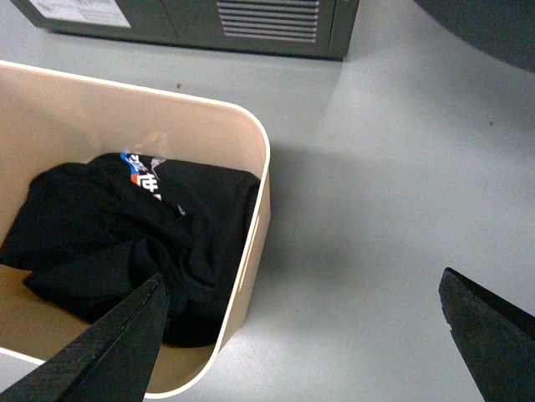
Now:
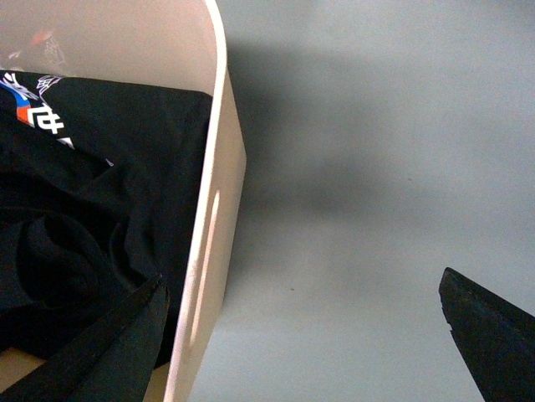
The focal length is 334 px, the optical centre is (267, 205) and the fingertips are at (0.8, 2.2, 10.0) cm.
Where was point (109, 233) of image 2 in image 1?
[179, 254]
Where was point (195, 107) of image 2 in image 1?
[243, 180]
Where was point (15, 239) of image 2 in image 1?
[128, 248]
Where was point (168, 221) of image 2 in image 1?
[222, 246]
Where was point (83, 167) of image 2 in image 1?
[167, 212]
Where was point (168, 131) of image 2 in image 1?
[226, 193]
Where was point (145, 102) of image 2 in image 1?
[214, 176]
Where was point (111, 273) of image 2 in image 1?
[181, 277]
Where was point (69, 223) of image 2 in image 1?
[158, 244]
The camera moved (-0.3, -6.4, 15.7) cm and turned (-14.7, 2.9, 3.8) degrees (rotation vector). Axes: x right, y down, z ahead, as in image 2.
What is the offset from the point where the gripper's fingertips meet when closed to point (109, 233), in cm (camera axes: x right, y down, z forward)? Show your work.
In image 1: (179, 254)
Lens distortion: small
Corrected for the turn = (179, 254) rotated by (14.7, -2.9, -3.8) degrees = (162, 174)
Parallax in y = 174 - 233 = -59 px
Pixels from centre = 174 - 205 = -31 px
Depth = (focal length * move down - pixels from centre * move ahead) / parallax = (334 * (-6.4) - (-31) * 15.7) / (-59) = (-2137.6 - (-486.7)) / (-59) = -1650.9 / (-59) = 28.0 cm
Right of the camera ≈ -13.4 cm
Down from the camera ≈ 2.4 cm
Offset = (right, down, depth) - fingertips = (-13.4, 2.4, 28.0) - (0.8, 2.2, 10.0) = (-14.2, 0.2, 18.0) cm
Is that point where the fingertips would close? no
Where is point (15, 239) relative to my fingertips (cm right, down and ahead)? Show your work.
In image 1: (128, 248)
Lens distortion: small
Corrected for the turn = (128, 248) rotated by (14.7, -2.9, -3.8) degrees = (109, 172)
Parallax in x = 109 - 15 = 94 px
Pixels from centre = 109 - 267 = -158 px
Depth = (focal length * move right - pixels from centre * move ahead) / parallax = (334 * (-0.3) - (-158) * 15.7) / 94 = (-100.2 - (-2480.6)) / 94 = 2380.4 / 94 = 25.3 cm
Right of the camera ≈ -19.4 cm
Down from the camera ≈ 2.6 cm
Offset = (right, down, depth) - fingertips = (-19.4, 2.6, 25.3) - (0.8, 2.2, 10.0) = (-20.2, 0.4, 15.3) cm
Is that point where the fingertips would close? no
